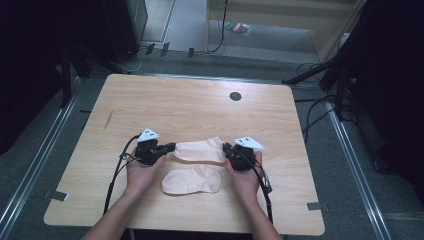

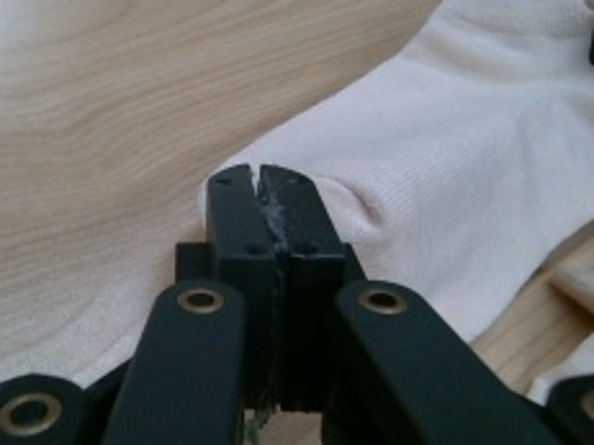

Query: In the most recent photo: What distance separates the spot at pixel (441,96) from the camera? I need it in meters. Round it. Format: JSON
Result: {"answer_m": 0.18}
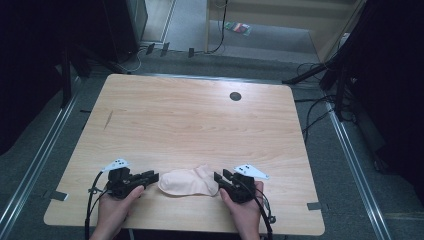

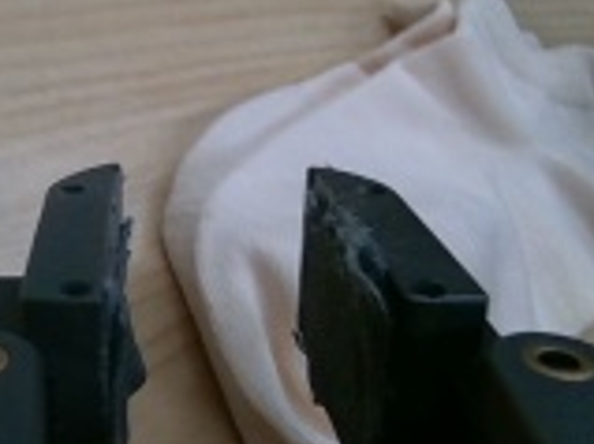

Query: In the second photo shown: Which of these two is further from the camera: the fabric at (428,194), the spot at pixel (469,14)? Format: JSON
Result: {"answer": "spot at pixel (469,14)"}
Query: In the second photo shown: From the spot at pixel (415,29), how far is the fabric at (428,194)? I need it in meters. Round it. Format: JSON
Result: {"answer_m": 0.13}
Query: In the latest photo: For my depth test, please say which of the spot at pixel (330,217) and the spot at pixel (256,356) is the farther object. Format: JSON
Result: {"answer": "spot at pixel (256,356)"}
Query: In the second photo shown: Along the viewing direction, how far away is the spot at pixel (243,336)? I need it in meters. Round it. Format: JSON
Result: {"answer_m": 0.07}
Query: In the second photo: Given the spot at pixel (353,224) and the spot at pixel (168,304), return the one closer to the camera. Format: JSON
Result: {"answer": "spot at pixel (168,304)"}
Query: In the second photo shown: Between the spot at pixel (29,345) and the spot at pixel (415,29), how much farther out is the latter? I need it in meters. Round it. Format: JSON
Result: {"answer_m": 0.13}
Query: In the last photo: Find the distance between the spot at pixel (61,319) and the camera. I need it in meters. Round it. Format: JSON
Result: {"answer_m": 0.07}
